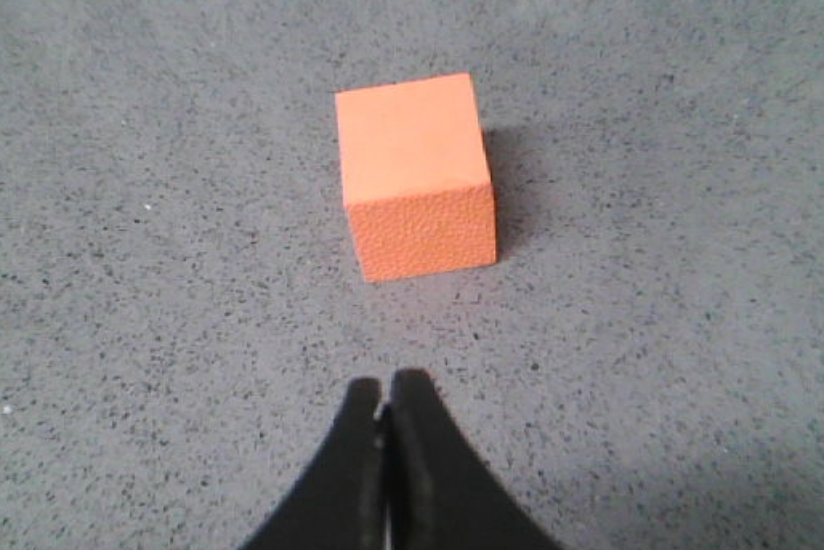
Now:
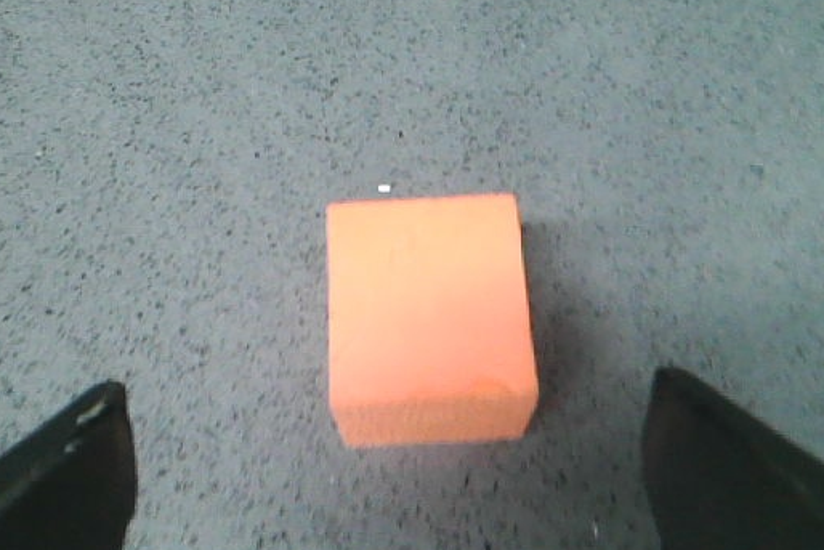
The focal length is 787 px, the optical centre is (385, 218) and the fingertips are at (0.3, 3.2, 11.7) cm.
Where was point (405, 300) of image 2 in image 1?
[393, 140]
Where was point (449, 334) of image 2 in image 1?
[425, 156]
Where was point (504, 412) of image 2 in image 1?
[472, 215]
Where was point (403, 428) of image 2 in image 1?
[403, 249]
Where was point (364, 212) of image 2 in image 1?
[361, 94]
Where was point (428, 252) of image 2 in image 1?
[408, 112]
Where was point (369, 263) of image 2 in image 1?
[366, 123]
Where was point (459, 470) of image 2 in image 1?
[451, 290]
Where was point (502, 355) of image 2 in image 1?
[464, 164]
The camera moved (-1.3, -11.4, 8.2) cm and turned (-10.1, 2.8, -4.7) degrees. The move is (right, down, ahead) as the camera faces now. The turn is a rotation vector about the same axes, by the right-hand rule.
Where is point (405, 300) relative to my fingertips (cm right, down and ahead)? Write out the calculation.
Same point in image 1: (393, 140)
Lens distortion: small
Corrected for the turn = (393, 140) rotated by (10.1, -2.8, 4.7) degrees = (367, -5)
Disparity in y = -5 - 300 = -305 px
Pixels from centre = -5 - 218 = -223 px
Depth = (focal length × move down - pixels from centre × move ahead) / disparity = (787 × (-11.4) - (-223) × 8.2) / (-305) = (-8971.8 - (-1828.6)) / (-305) = -7143.2 / (-305) = 23.4 cm
Right of the camera = (x - centre x) × depth / focal length = (405 - 385) × 23.4 / 787 = 0.6 cm
Down from the camera = (y - centre y) × depth / focal length = (300 - 218) × 23.4 / 787 = 2.4 cm
Offset = (right, down, depth) - fingertips = (0.6, 2.4, 23.4) - (0.3, 3.2, 11.7) = (0.3, -0.8, 11.7) cm
Would the fingertips close on that exact spot? no
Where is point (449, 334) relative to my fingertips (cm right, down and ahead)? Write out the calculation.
Same point in image 1: (425, 156)
Lens distortion: small
Corrected for the turn = (425, 156) rotated by (10.1, -2.8, 4.7) degrees = (398, 15)
Disparity in y = 15 - 334 = -319 px
Pixels from centre = 15 - 218 = -203 px
Depth = (focal length × move down - pixels from centre × move ahead) / disparity = (787 × (-11.4) - (-203) × 8.2) / (-319) = (-8971.8 - (-1664.6)) / (-319) = -7307.2 / (-319) = 22.9 cm
Right of the camera = (x - centre x) × depth / focal length = (449 - 385) × 22.9 / 787 = 1.9 cm
Down from the camera = (y - centre y) × depth / focal length = (334 - 218) × 22.9 / 787 = 3.4 cm
Offset = (right, down, depth) - fingertips = (1.9, 3.4, 22.9) - (0.3, 3.2, 11.7) = (1.6, 0.2, 11.2) cm
Would the fingertips close on that exact spot? no
